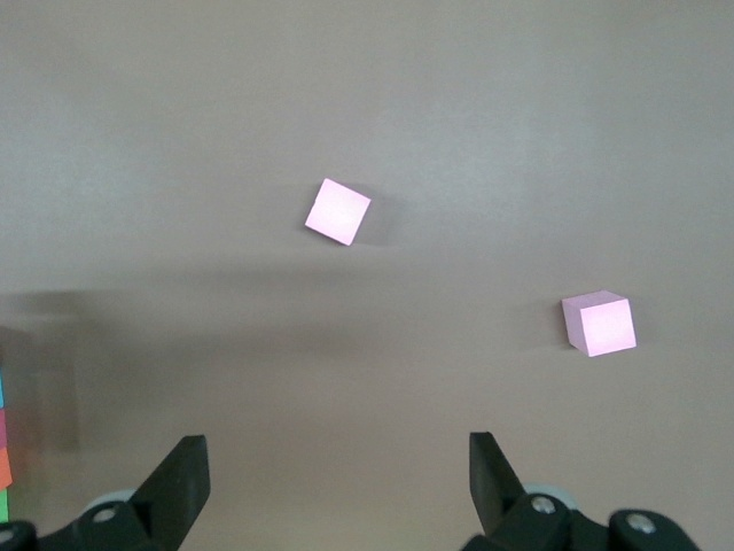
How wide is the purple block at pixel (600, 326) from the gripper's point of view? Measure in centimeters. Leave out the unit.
7.7
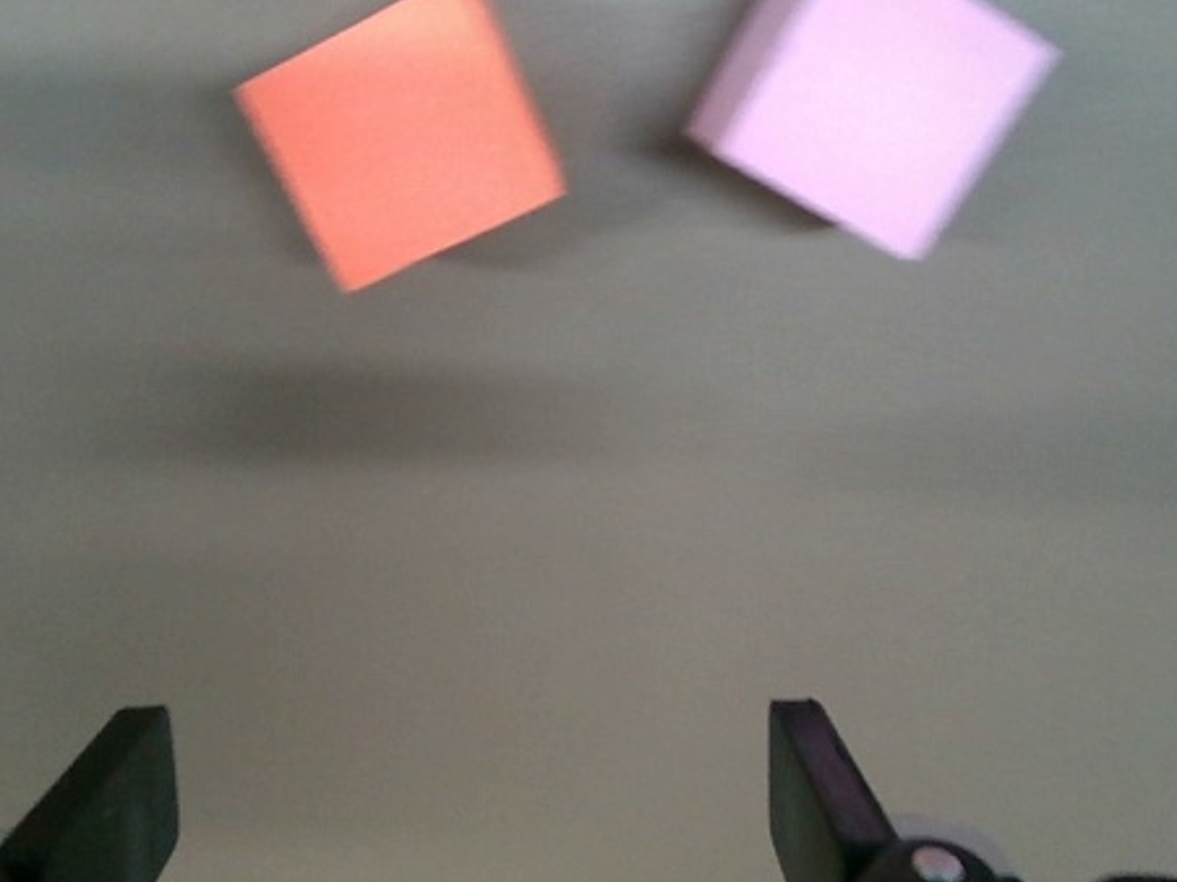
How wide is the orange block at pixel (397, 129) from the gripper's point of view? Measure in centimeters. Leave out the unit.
6.4
